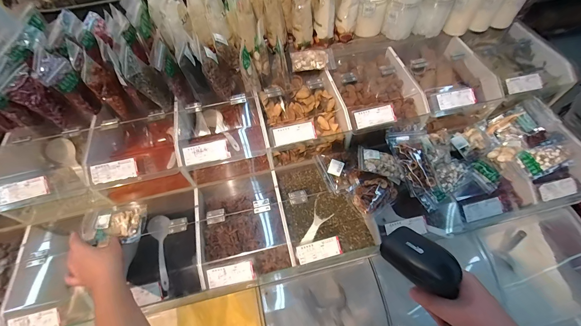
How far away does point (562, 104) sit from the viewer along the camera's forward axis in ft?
5.08

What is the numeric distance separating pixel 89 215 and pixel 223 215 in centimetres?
30.4

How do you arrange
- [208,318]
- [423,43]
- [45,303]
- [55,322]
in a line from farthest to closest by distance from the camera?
[208,318], [423,43], [45,303], [55,322]

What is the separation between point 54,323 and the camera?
52.9cm

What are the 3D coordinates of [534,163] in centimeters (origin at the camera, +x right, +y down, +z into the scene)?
(58.5, 0.2, 62.4)

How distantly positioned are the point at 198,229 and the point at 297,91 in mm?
432

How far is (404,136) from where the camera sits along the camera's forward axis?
0.63 metres

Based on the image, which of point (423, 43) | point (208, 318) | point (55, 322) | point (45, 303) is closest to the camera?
point (55, 322)

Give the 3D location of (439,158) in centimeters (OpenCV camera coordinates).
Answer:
(36.0, -1.1, 63.1)

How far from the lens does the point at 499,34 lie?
75.1cm

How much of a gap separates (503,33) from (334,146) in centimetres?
60.2

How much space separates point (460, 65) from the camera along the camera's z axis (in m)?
0.70

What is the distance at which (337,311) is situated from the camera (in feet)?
2.58

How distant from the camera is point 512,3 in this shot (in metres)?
0.70

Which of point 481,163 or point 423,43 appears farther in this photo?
point 423,43

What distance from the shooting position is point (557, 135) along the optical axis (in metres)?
0.66

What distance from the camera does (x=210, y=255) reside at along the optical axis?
1.962 feet

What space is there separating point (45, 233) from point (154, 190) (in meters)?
0.26

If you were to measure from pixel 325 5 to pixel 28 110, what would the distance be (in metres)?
0.73

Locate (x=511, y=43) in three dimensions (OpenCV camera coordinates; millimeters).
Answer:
(627, -340, 740)

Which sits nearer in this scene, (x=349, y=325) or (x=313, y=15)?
(x=313, y=15)

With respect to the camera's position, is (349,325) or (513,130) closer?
(513,130)

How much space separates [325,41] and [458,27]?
36.7 centimetres
